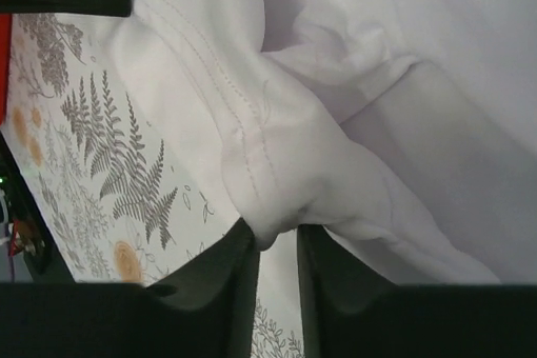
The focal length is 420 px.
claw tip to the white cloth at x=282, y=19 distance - 7.0 cm.
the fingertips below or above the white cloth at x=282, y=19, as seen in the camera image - Below.
